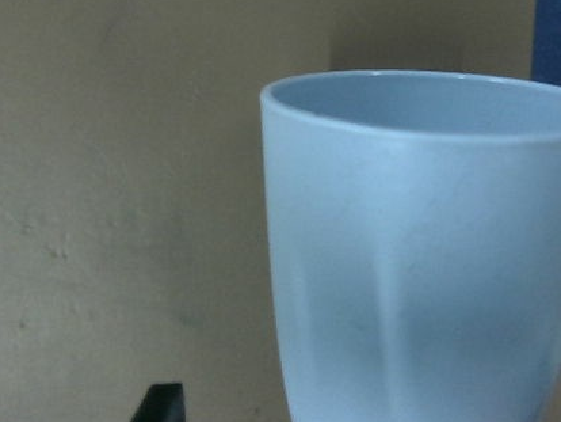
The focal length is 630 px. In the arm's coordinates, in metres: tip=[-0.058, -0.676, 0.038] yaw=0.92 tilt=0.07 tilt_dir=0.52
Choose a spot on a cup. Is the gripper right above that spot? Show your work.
Cup: at (435, 198)
Where the gripper would land: (372, 394)
Gap right in the image ≈ 0.006 m
Gap up in the image ≈ 0.058 m
Image right, in the arm's axes = (cos(yaw), sin(yaw)) = (cos(0.92), sin(0.92)) = (0.606, 0.796)
Image up, in the arm's axes = (-sin(yaw), cos(yaw)) = (-0.796, 0.606)
Move = gap right × image right + gap up × image up = 0.006 × (0.606, 0.796) + 0.058 × (-0.796, 0.606) = (-0.043, 0.040) m
New position = tip + move = (-0.058, -0.676) + (-0.043, 0.040) = (-0.101, -0.636) m
Distance to move = √((-0.043)² + 0.040²) = 0.059 m
Lined up (within 0.02 m)? 0.059 ≥ 0.02, so no
